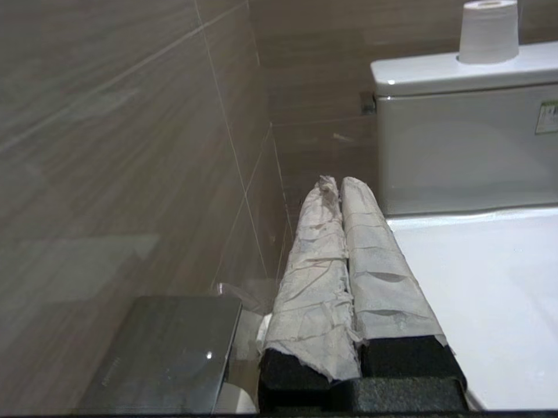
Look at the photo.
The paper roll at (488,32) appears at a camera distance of 65 cm.
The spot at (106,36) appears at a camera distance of 35 cm.
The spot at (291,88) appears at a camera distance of 97 cm.
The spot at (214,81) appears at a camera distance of 62 cm.
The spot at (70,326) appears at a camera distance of 29 cm.
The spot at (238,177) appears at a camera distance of 72 cm.
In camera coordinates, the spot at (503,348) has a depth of 52 cm.
